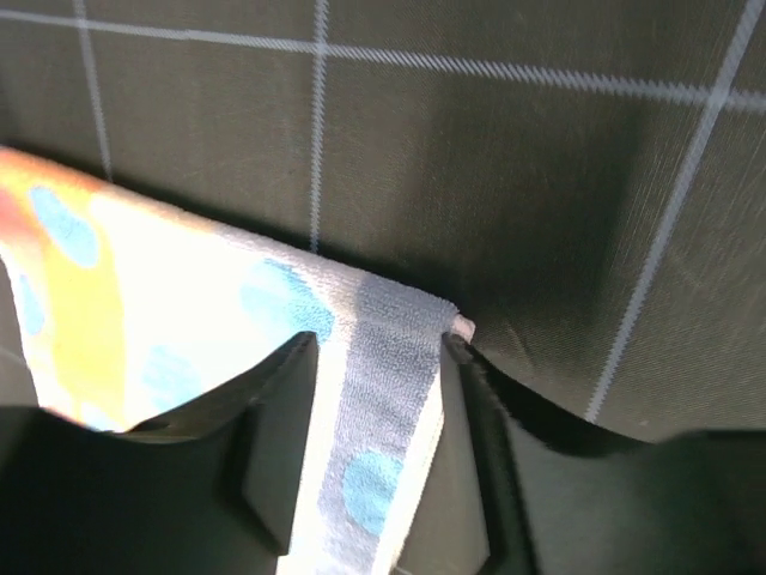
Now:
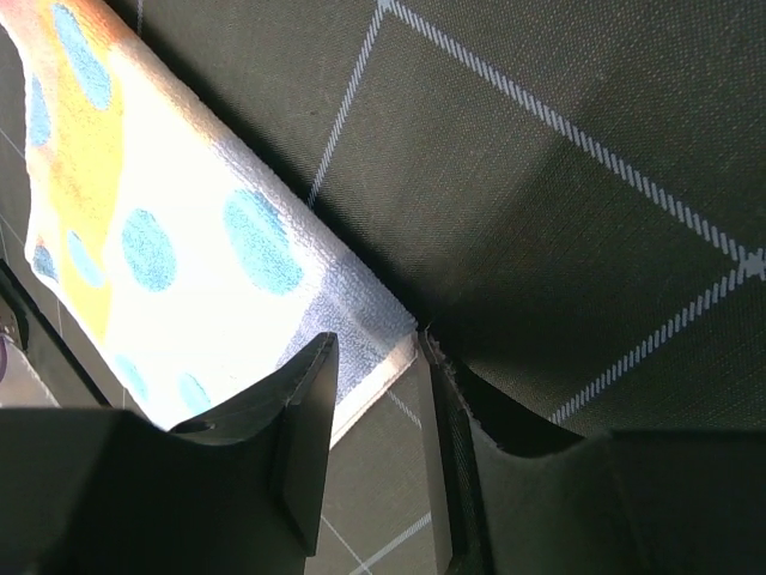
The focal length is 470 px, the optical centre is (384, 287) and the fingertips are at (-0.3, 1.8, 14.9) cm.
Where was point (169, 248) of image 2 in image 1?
[192, 369]
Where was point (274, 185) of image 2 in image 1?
[278, 246]
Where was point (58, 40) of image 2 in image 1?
[38, 222]
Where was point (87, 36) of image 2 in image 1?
[67, 201]
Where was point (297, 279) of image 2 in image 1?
[329, 326]
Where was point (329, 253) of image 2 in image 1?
[352, 279]
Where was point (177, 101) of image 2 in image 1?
[166, 215]
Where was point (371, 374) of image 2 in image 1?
[434, 381]
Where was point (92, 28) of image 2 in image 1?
[70, 191]
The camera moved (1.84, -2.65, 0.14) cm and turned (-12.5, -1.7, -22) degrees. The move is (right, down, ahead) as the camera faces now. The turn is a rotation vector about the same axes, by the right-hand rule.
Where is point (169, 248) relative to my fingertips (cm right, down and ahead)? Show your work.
Match in image 1: (192, 369)
Lens distortion: small
Without the rotation = (192, 369) rotated by (12.5, 1.7, 22) degrees = (210, 193)
Shift in y = 193 - 248 = -55 px
Pixels from centre = 193 - 287 = -94 px
Depth = (focal length × move down - pixels from centre × move ahead) / shift = (470 × (-2.65) - (-94) × 0.14) / (-55) = (-1245.5 - (-13.16)) / (-55) = -1232.34 / (-55) = 22.4 cm
Right of the camera = (x - centre x) × depth / focal length = (169 - 384) × 22.4 / 470 = -10.2 cm
Down from the camera = (y - centre y) × depth / focal length = (248 - 287) × 22.4 / 470 = -1.9 cm
Offset = (right, down, depth) - fingertips = (-10.2, -1.9, 22.4) - (-0.3, 1.8, 14.9) = (-9.9, -3.7, 7.5) cm
Between the fingers? no
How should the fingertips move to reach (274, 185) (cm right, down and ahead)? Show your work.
Match in image 1: (278, 246)
Lens distortion: small
Without the rotation = (278, 246) rotated by (12.5, 1.7, 22) degrees = (331, 105)
Shift in y = 105 - 185 = -80 px
Pixels from centre = 105 - 287 = -182 px
Depth = (focal length × move down - pixels from centre × move ahead) / shift = (470 × (-2.65) - (-182) × 0.14) / (-80) = (-1245.5 - (-25.48)) / (-80) = -1220.02 / (-80) = 15.3 cm
Right of the camera = (x - centre x) × depth / focal length = (274 - 384) × 15.3 / 470 = -3.6 cm
Down from the camera = (y - centre y) × depth / focal length = (185 - 287) × 15.3 / 470 = -3.3 cm
Offset = (right, down, depth) - fingertips = (-3.6, -3.3, 15.3) - (-0.3, 1.8, 14.9) = (-3.3, -5.1, 0.4) cm
Between the fingers? no
